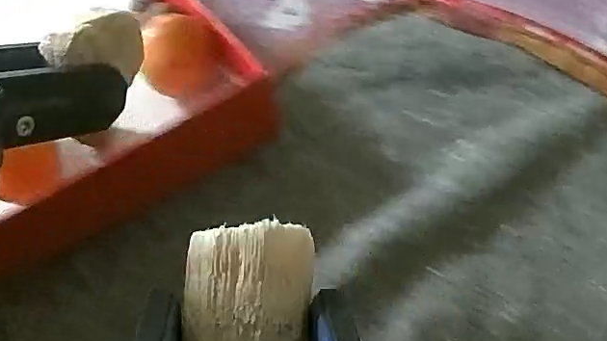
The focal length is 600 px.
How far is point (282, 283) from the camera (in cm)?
11.3
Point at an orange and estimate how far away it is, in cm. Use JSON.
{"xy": [177, 41], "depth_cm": 23.4}
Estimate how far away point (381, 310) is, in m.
0.178
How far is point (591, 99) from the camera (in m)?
0.203
